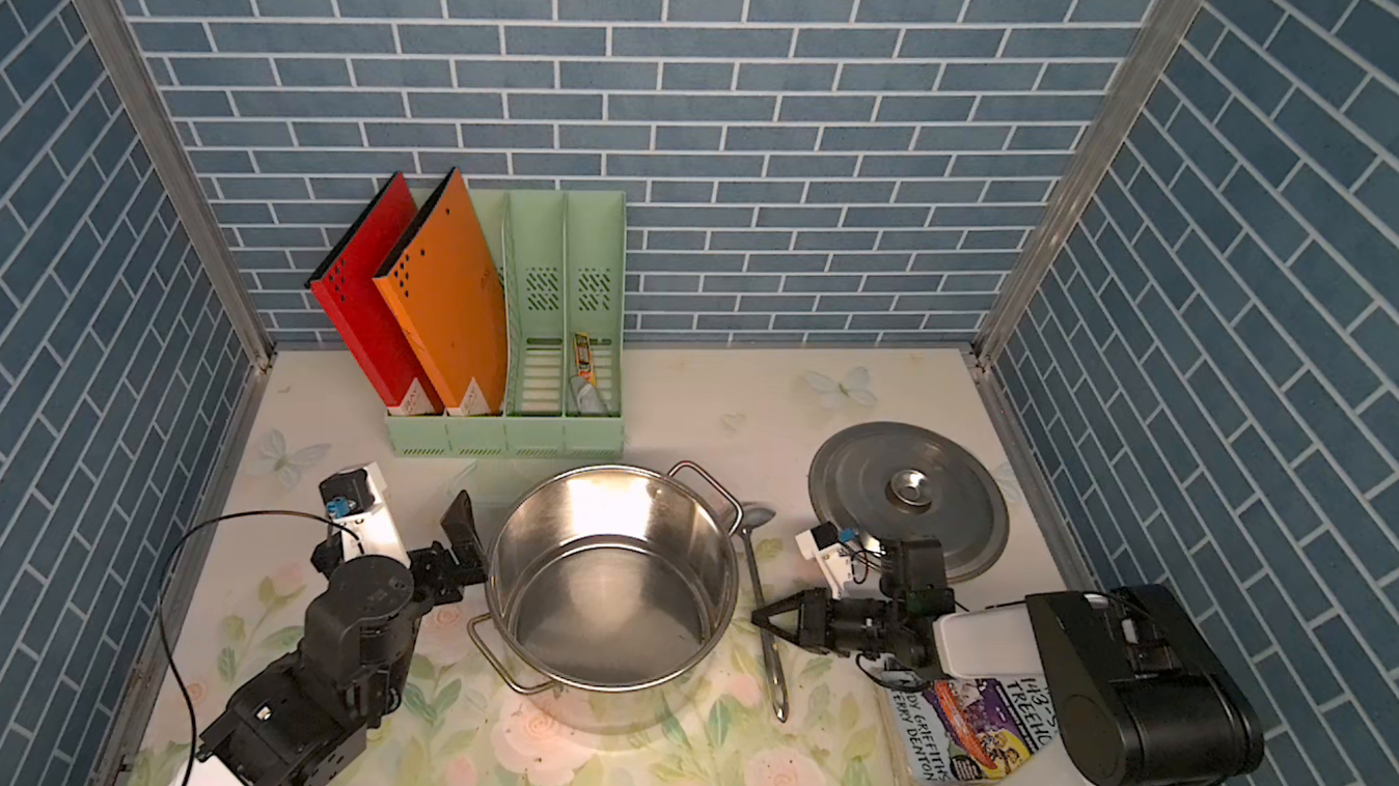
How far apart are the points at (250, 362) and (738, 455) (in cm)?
79.9
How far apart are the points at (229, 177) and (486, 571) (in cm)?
70.6
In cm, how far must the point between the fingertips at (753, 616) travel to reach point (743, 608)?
3.0
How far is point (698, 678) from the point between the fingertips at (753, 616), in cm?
10.9
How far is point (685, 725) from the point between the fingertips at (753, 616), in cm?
15.1
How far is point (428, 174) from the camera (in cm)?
102.6
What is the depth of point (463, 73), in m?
0.922
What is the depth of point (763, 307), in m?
1.204
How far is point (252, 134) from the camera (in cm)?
97.9
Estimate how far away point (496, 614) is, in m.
0.762
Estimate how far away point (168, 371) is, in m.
1.005
